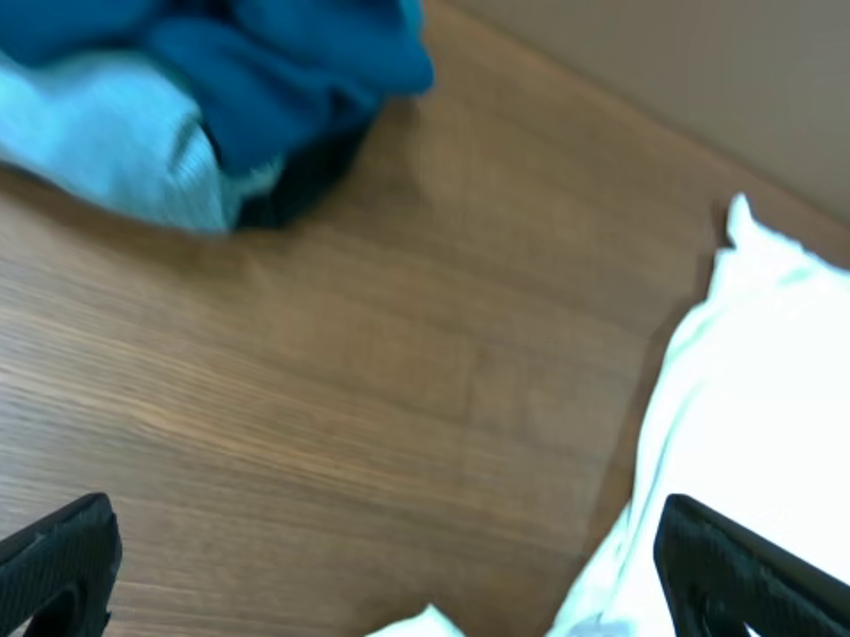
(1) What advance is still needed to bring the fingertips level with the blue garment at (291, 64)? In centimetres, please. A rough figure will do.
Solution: 19 centimetres from the fingertips.
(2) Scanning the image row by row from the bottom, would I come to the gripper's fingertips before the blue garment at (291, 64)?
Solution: Yes.
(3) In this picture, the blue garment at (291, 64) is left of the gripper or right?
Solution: Left for the blue garment at (291, 64).
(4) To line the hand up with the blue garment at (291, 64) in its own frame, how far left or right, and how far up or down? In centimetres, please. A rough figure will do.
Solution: You'd move 4 centimetres left and 6 centimetres up.
